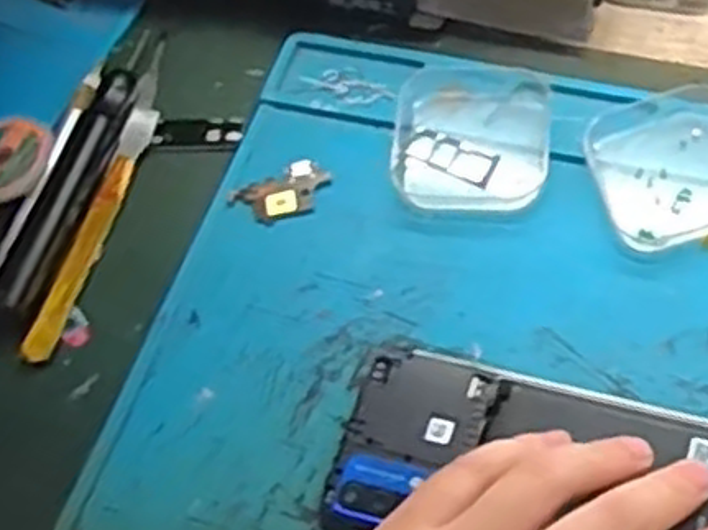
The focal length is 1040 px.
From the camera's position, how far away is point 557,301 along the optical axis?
0.394 meters

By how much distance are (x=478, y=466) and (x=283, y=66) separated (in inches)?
8.88

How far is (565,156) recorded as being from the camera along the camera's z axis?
416 millimetres

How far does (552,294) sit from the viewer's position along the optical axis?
1.300 ft

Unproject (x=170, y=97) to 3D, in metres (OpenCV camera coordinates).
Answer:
(-0.079, -0.073, 0.479)

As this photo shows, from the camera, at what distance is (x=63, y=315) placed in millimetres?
430

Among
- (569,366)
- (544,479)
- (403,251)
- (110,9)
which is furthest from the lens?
(110,9)

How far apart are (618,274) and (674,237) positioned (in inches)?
1.09

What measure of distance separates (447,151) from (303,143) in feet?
0.206

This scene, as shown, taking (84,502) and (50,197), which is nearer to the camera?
(84,502)

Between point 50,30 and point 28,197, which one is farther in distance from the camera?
point 50,30

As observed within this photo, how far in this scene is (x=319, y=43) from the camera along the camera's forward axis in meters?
0.480

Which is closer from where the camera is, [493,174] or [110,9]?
[493,174]

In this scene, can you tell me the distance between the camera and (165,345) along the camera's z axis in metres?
0.415

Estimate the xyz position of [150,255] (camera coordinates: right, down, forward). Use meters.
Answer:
(-0.081, -0.003, 0.439)

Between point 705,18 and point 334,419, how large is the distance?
0.817ft

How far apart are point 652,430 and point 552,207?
0.344 feet

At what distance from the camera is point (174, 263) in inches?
17.11

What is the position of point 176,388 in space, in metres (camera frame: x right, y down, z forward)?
(-0.066, 0.047, 0.403)

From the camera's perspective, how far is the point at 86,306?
0.435 m

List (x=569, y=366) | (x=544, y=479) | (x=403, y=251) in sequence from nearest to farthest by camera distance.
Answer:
(x=544, y=479) → (x=569, y=366) → (x=403, y=251)

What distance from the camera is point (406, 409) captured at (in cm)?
37.3

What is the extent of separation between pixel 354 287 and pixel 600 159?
0.367ft
